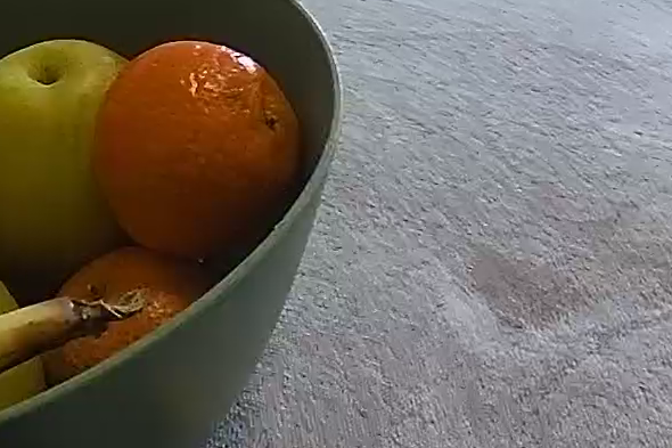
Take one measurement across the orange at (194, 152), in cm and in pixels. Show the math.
True size ≈ 4.7 cm
Edges: (162, 252), (229, 49)
Size in pixels = √((229 − 162)² + (252 − 49)²) = 214 px
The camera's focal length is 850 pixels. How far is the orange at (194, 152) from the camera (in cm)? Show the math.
Depth = focal length × true size ÷ size in pixels = 850 × 4.7 ÷ 214 = 18.7 cm
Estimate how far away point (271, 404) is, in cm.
20.5
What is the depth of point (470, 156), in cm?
27.7
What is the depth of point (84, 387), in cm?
11.2
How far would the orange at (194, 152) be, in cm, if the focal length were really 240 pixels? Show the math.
Depth = focal length × true size ÷ size in pixels = 240 × 4.7 ÷ 214 = 5.3 cm
